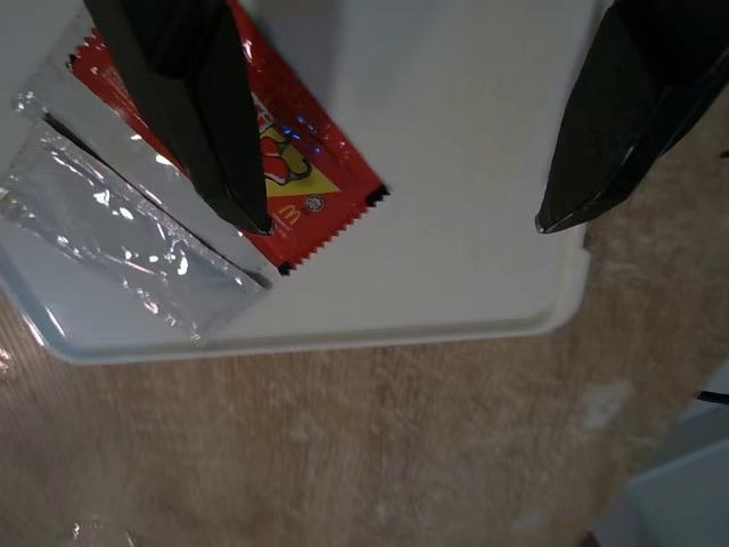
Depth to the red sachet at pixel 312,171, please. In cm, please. Roughly 13.5 centimetres from the viewpoint.
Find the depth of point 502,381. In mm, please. I'd say 196 millimetres.
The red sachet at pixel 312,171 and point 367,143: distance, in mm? I'd say 18 millimetres.
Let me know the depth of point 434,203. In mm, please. Estimated at 142 millimetres.
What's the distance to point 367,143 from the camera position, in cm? About 13.0 centimetres.
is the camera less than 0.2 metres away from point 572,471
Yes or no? no
